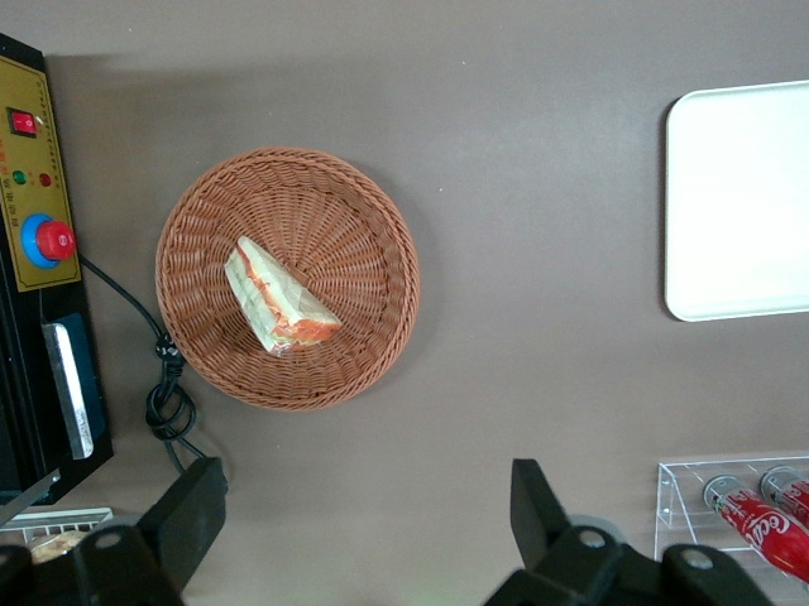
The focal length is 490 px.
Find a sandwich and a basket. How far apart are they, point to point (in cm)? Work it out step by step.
Sandwich: at (285, 314), depth ≈ 47.9 cm
Basket: at (307, 207), depth ≈ 56.2 cm
Gap in the image plane ≈ 12.2 cm
Depth gap = 56.2 − 47.9 = 8.3 cm
Total distance = √(gap in the image plane² + depth gap²) = √(12.2² + 8.3²) = 14.8 cm
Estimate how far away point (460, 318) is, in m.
0.603
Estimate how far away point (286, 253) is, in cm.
57.2
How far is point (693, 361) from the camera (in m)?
0.612
